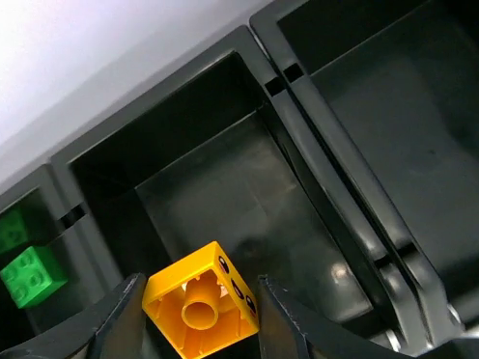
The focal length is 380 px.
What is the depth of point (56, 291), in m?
0.280
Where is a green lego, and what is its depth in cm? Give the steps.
Location: (33, 277)
Opposite edges: (10, 292), (55, 259)
Apparent size = √((55 − 10)² + (292 − 259)²) = 56 px
Physical size ≈ 3.8 cm
Depth = focal length × physical size ÷ apparent size = 380 × 3.8 ÷ 56 = 25.8 cm
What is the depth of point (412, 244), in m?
0.151
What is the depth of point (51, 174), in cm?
19.5
